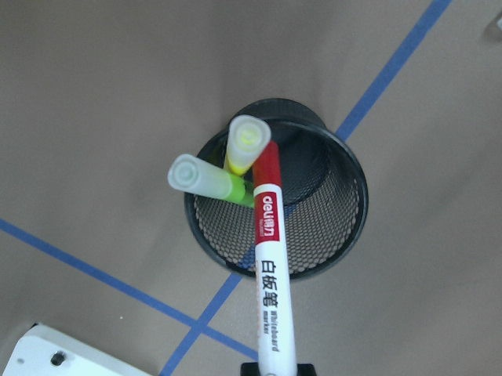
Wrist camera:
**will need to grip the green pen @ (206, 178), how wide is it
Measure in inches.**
0.6

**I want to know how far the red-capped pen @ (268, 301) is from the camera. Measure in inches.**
5.9

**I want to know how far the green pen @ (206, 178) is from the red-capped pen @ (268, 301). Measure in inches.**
2.3

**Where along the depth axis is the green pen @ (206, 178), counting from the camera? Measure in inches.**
6.2

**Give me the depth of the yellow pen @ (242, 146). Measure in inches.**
6.1

